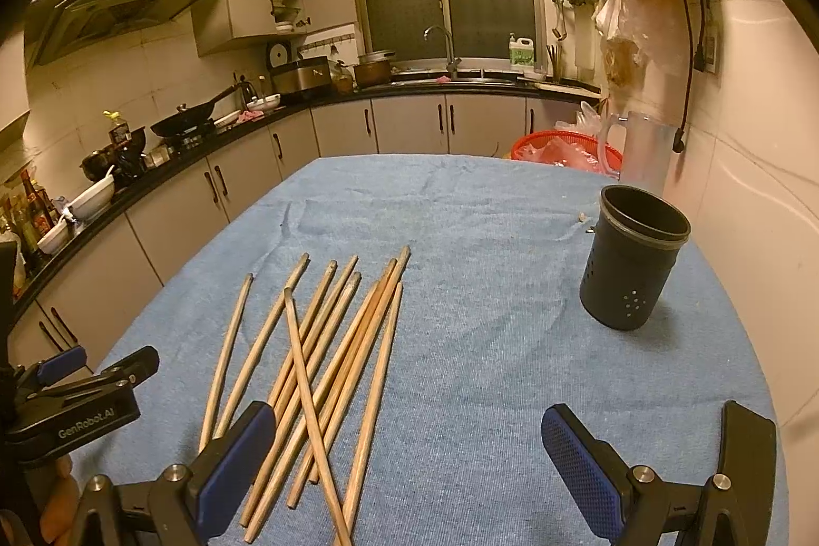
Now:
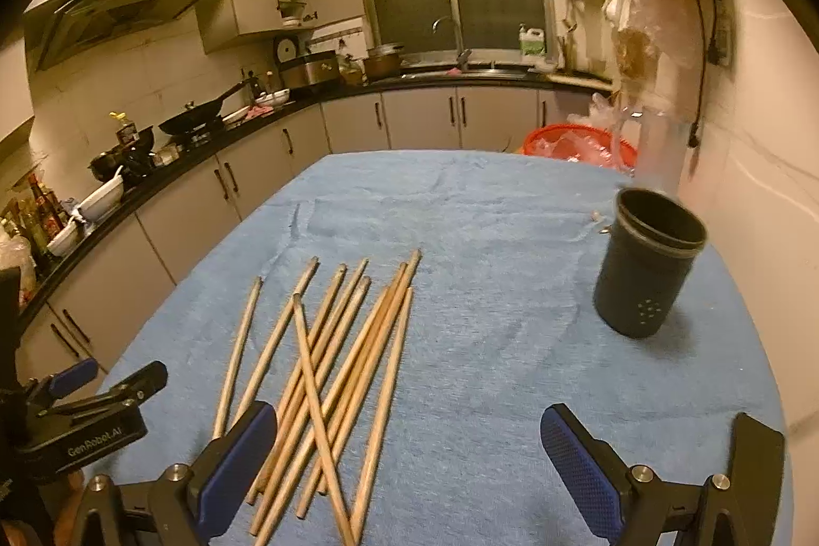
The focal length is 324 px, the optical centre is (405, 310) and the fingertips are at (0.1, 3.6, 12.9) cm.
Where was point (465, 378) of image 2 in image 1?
[455, 368]
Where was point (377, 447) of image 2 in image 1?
[369, 436]
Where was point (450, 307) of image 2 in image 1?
[440, 301]
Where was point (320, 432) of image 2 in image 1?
[312, 422]
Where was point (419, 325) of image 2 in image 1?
[409, 318]
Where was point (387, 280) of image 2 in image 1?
[377, 275]
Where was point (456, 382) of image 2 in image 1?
[447, 372]
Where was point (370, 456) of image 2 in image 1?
[362, 445]
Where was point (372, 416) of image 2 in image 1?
[363, 406]
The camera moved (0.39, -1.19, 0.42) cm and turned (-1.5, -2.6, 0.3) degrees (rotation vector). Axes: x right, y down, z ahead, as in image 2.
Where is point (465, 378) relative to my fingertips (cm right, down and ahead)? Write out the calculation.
Same point in image 1: (455, 368)
Lens distortion: small
With the camera's turn undone = (455, 368) rotated by (1.5, 2.6, -0.3) degrees = (470, 359)
Parallax in y = 359 - 378 = -19 px
Pixels from centre = 359 - 310 = 49 px
Depth = (focal length * move down - pixels from centre * move ahead) / parallax = (324 * (-1.19) - 49 * 0.42) / (-19) = (-385.56 - 20.58) / (-19) = -406.14 / (-19) = 21.4 cm
Right of the camera ≈ 4.1 cm
Down from the camera ≈ 4.6 cm
From the fingertips = (right, down, depth) - fingertips = (4.1, 4.6, 21.4) - (0.1, 3.6, 12.9) = (4.0, 1.0, 8.5) cm
Between the fingers? no
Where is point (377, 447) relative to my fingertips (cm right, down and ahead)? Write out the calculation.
Same point in image 1: (369, 436)
Lens distortion: too large to triangulate
Depth by eye ≈ 18.5 cm
Right of the camera ≈ -1.7 cm
Down from the camera ≈ 8.4 cm
From the fingertips = (right, down, depth) - fingertips = (-1.7, 8.4, 18.5) - (0.1, 3.6, 12.9) = (-1.8, 4.8, 5.6) cm
Between the fingers? no
